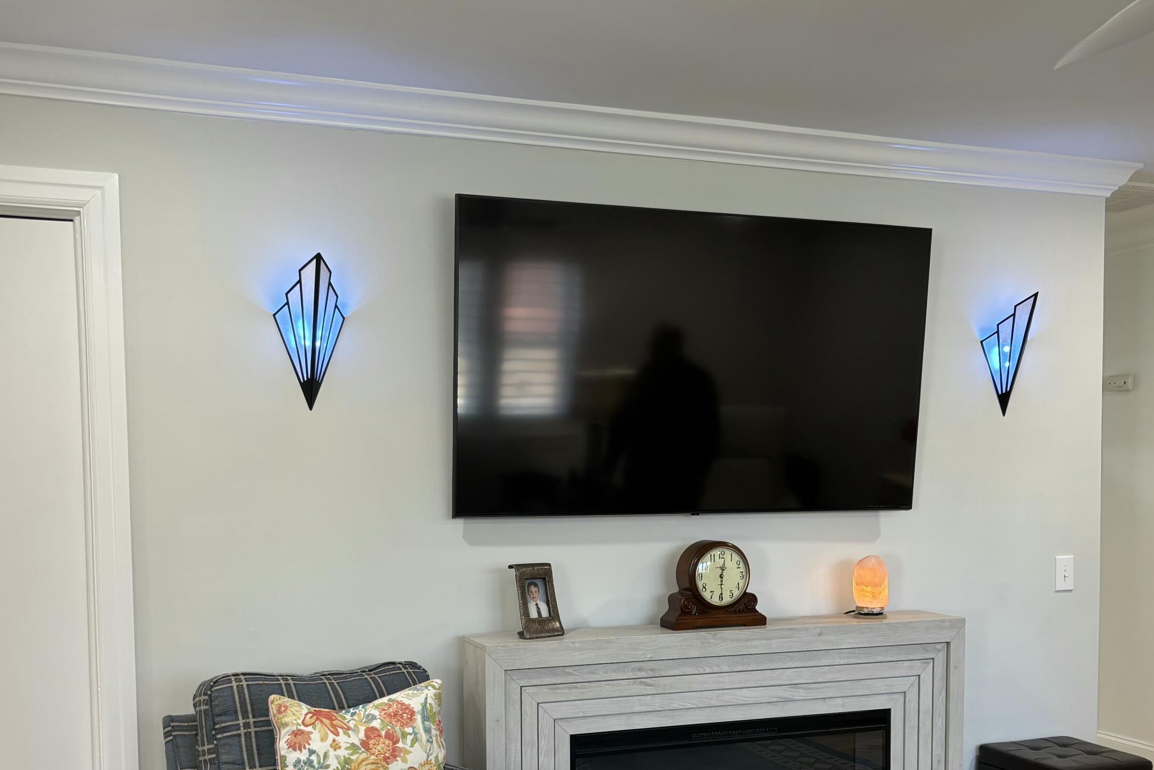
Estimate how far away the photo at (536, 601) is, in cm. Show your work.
Edge pixels: (531, 563), (542, 637)
Actual size ≈ 22.0 cm
Size in pixels = √((542 - 531)² + (637 - 563)²) = 75 px
Focal length ≈ 1190 px
Depth = focal length × actual size / size in pixels = 1190 × 22.0 / 75 = 349.1 cm
